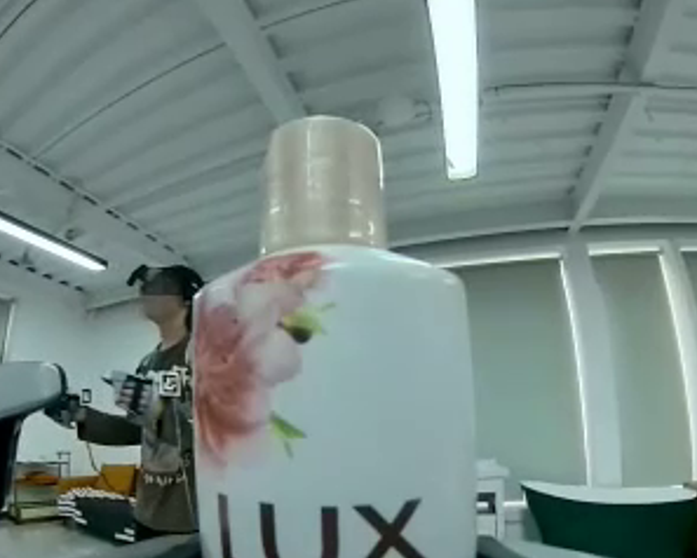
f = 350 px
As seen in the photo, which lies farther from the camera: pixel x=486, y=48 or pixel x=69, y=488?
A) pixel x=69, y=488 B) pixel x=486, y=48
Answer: A
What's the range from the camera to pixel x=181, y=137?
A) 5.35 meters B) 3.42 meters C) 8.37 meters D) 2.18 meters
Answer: D
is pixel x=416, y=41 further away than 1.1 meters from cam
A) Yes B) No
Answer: A
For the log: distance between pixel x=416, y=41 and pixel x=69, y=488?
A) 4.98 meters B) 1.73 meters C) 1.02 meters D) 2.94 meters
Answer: A
